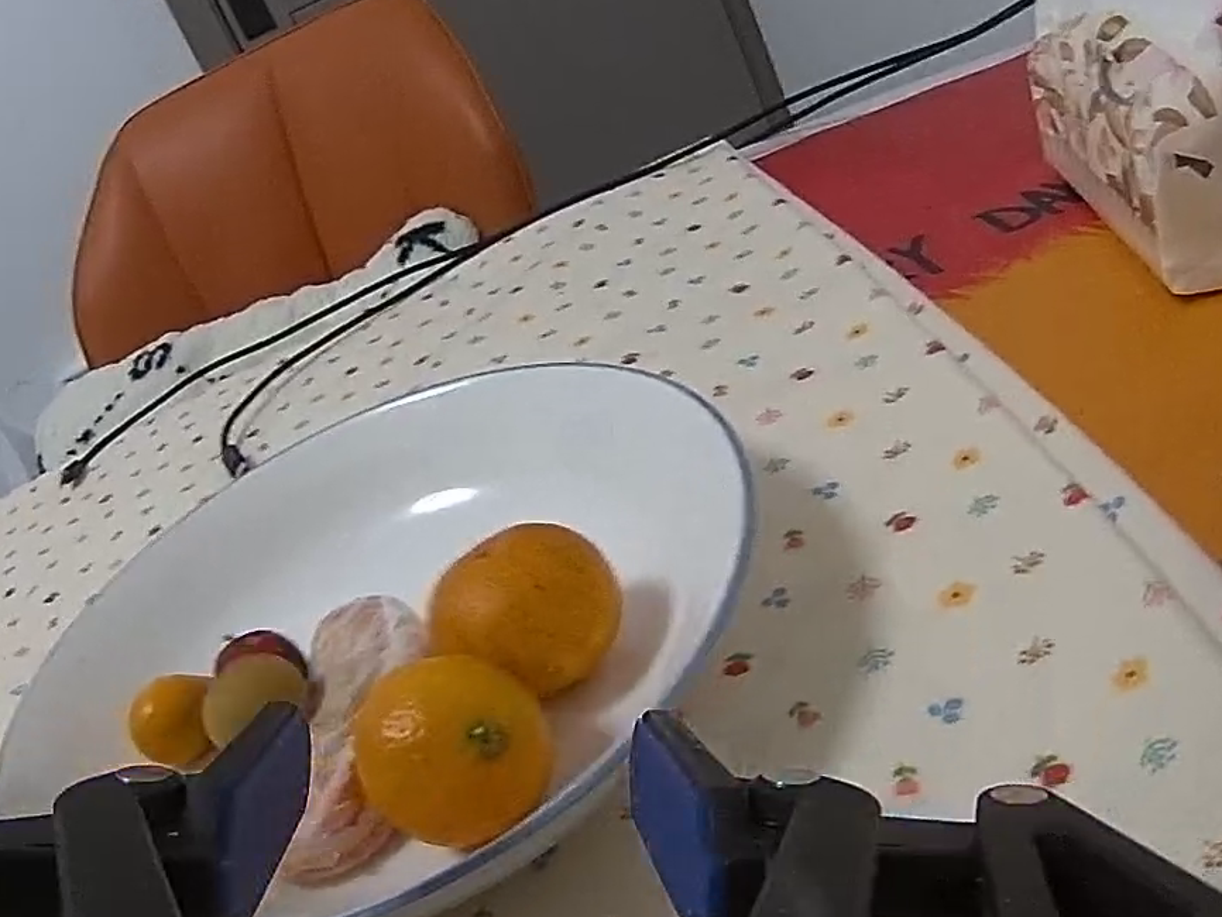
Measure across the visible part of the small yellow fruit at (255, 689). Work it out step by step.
Physical span ≈ 2.8 cm
Edge pixels: (201, 716), (298, 669)
Span in the image = √((298 - 201)² + (716 - 669)²) = 108 px
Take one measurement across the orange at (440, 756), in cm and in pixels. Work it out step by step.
Physical span ≈ 3.8 cm
Edge pixels: (361, 785), (543, 719)
Span in the image = √((543 - 361)² + (785 - 719)²) = 194 px
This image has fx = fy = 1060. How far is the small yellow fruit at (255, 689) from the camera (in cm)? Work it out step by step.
Distance from the camera = focal length · physical span / span in the image = 1060 · 2.8 / 108 = 27.5 cm
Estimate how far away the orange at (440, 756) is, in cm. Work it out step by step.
Distance from the camera = focal length · physical span / span in the image = 1060 · 3.8 / 194 = 20.8 cm
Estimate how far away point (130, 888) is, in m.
0.07
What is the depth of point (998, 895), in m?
0.07
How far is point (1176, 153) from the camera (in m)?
0.24
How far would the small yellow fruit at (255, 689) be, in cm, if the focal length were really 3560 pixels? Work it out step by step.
Distance from the camera = focal length · physical span / span in the image = 3560 · 2.8 / 108 = 92.3 cm
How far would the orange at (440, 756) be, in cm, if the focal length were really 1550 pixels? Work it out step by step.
Distance from the camera = focal length · physical span / span in the image = 1550 · 3.8 / 194 = 30.4 cm
